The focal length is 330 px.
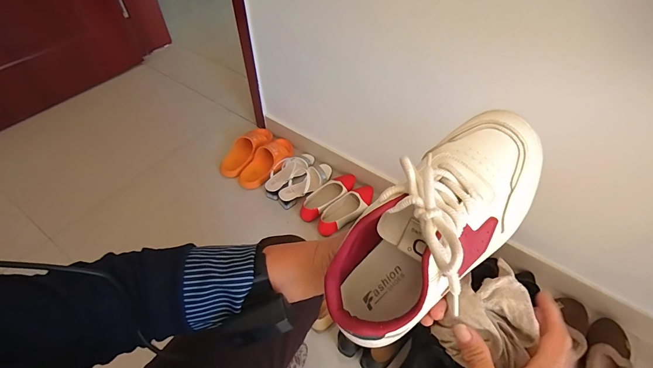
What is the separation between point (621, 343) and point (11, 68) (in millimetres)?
2167

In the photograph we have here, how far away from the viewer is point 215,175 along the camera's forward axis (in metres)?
1.30

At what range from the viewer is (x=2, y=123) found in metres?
1.32

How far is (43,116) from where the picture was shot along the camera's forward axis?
136.3cm

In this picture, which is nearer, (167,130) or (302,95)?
(302,95)

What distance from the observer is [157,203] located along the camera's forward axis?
4.155 feet

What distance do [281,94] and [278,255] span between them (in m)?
0.95

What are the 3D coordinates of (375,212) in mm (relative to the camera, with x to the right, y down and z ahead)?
(39, 23, 266)

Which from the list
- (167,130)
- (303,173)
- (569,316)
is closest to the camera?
(569,316)

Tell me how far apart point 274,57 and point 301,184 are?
1.444 ft

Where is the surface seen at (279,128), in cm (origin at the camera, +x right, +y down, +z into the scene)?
(-18.0, -21.6, 129.1)

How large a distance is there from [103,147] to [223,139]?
1.473 feet

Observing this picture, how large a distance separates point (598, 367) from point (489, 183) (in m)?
0.85

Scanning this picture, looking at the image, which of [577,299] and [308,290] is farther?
[577,299]

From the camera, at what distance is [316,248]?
14.66 inches

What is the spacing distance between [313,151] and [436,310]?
1.00 metres

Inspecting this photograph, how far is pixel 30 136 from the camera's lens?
128.8 centimetres

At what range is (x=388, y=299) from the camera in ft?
1.04

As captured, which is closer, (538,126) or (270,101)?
(538,126)

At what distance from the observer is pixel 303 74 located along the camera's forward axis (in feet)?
3.78

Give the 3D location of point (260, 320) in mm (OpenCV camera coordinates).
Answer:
(-65, 134, 328)

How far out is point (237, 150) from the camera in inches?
48.68

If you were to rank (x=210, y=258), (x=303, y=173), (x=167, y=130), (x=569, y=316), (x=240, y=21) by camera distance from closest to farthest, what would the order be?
(x=210, y=258)
(x=569, y=316)
(x=240, y=21)
(x=303, y=173)
(x=167, y=130)
